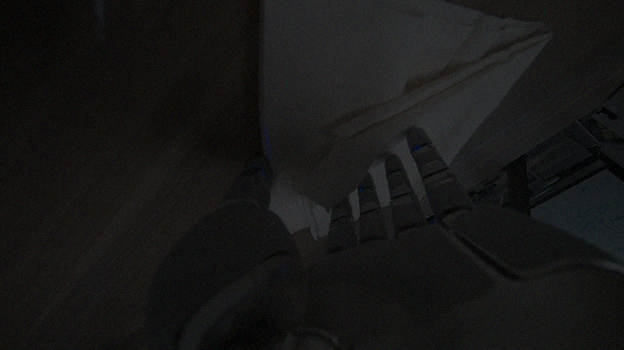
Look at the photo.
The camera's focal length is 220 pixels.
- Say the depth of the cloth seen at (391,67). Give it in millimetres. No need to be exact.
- 129 millimetres
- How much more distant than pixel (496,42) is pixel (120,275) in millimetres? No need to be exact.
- 44 millimetres
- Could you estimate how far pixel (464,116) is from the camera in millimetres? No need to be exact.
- 197 millimetres
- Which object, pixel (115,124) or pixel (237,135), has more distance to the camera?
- Pixel (237,135)
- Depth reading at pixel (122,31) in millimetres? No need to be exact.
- 78 millimetres
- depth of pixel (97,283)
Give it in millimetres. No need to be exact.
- 191 millimetres
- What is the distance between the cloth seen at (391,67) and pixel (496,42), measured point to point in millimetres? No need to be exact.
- 93 millimetres
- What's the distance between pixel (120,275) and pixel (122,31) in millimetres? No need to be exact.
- 206 millimetres
